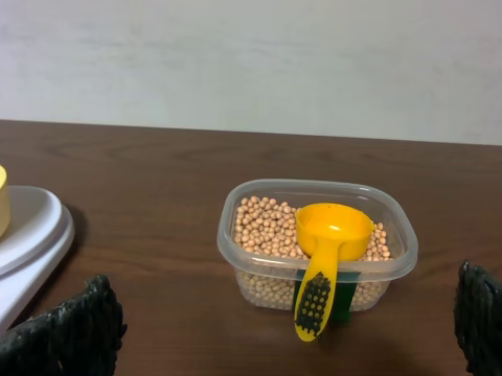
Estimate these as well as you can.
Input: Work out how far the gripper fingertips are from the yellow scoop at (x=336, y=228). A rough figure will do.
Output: 213 millimeters
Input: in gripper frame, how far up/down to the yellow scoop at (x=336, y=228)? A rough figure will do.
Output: 88 millimeters down
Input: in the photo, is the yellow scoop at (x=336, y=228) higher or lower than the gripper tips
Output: higher
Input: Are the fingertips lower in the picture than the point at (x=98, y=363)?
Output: no
